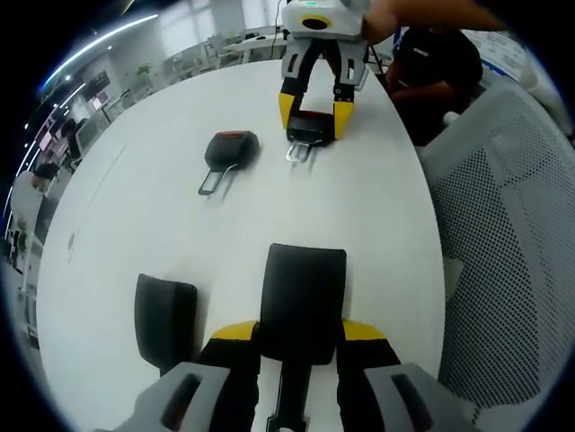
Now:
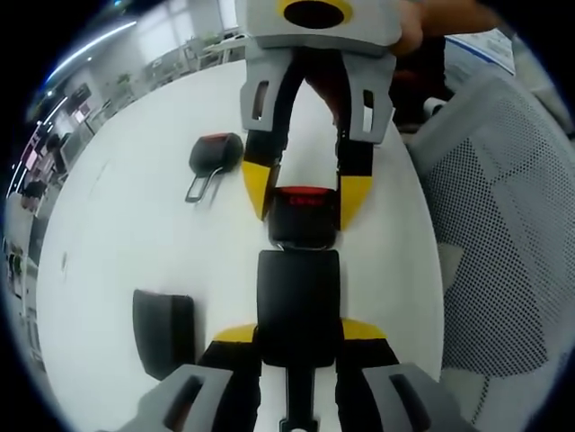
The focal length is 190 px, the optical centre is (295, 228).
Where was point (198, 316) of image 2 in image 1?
[200, 306]
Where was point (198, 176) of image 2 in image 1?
[212, 170]
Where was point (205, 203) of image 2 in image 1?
[217, 197]
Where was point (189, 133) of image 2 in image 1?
[205, 130]
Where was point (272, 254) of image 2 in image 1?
[282, 248]
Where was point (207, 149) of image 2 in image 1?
[224, 145]
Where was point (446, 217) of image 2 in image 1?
[454, 228]
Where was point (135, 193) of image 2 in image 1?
[148, 182]
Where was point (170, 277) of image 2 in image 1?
[176, 266]
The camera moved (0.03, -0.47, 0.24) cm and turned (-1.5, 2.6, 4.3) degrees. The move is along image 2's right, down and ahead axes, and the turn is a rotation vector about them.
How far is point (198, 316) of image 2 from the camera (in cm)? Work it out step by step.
Same point in image 1: (200, 306)
Lens distortion: too large to triangulate
Depth by eye ≈ 12.3 cm
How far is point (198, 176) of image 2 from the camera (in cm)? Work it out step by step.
Same point in image 1: (212, 170)
Lens distortion: too large to triangulate
Depth by eye ≈ 17.5 cm
